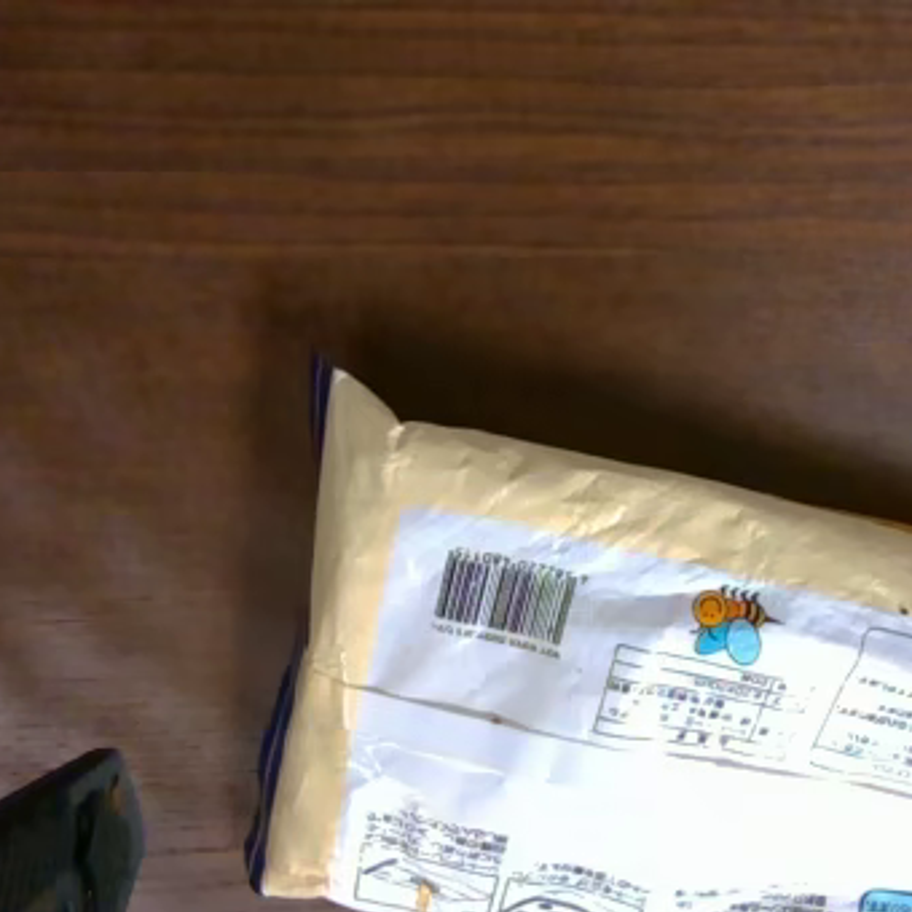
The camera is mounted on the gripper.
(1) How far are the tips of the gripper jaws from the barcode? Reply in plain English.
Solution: 2.9 in from the fingertips.
